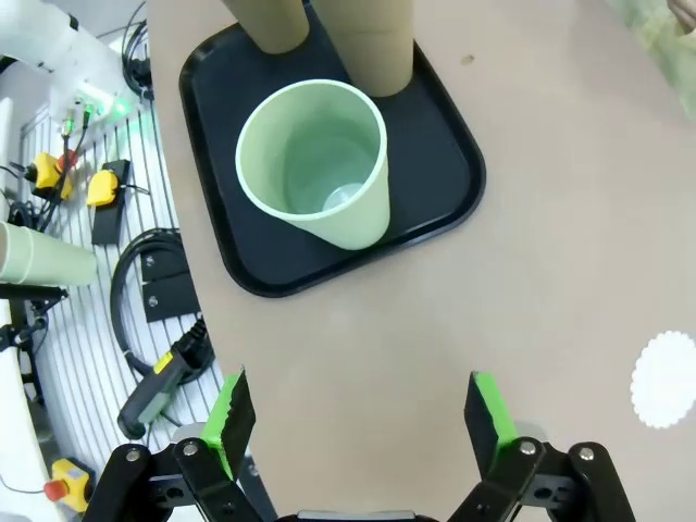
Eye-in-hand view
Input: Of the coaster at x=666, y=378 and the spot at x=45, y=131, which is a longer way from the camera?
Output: When the coaster at x=666, y=378 and the spot at x=45, y=131 are compared by camera distance, the farther is the spot at x=45, y=131.
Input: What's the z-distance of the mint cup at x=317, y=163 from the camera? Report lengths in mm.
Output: The mint cup at x=317, y=163 sits 304 mm from the camera.
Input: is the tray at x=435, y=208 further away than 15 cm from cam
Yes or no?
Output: yes
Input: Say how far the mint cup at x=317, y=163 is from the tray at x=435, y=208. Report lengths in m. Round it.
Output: The Euclidean distance from the mint cup at x=317, y=163 to the tray at x=435, y=208 measures 0.12 m.
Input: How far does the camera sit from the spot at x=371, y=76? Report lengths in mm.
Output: Relative to the camera, the spot at x=371, y=76 sits at a depth of 331 mm.
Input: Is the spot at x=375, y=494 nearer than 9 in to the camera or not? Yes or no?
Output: no
